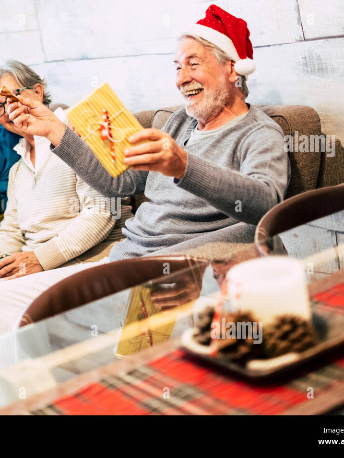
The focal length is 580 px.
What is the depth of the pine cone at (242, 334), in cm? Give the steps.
Edges: (240, 312), (240, 362)
Actual size ≈ 6.4 cm
Apparent size = 362 - 312 = 50 px
Depth = focal length × actual size / apparent size = 580 × 6.4 / 50 = 74.2 cm
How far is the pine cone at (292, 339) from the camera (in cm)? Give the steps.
Edges: (262, 336), (316, 336)
Actual size ≈ 6.8 cm
Apparent size = 316 - 262 = 54 px
Depth = focal length × actual size / apparent size = 580 × 6.8 / 54 = 73.0 cm
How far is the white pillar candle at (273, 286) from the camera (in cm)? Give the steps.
Edges: (225, 290), (308, 290)
Actual size ≈ 10.5 cm
Apparent size = 308 - 225 = 83 px
Depth = focal length × actual size / apparent size = 580 × 10.5 / 83 = 73.4 cm
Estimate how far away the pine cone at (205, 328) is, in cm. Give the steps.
Edges: (208, 306), (202, 345)
Actual size ≈ 5.4 cm
Apparent size = √((208 - 202)² + (345 - 306)²) = 39 px
Depth = focal length × actual size / apparent size = 580 × 5.4 / 39 = 80.3 cm
